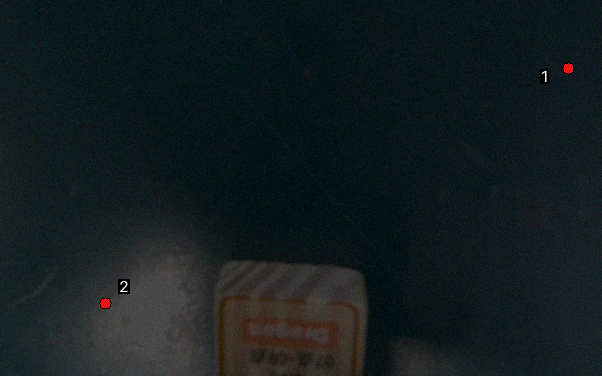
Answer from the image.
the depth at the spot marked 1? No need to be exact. 0.09 meters
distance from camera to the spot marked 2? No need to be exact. 0.11 meters
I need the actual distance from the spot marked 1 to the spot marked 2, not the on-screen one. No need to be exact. 0.11 meters
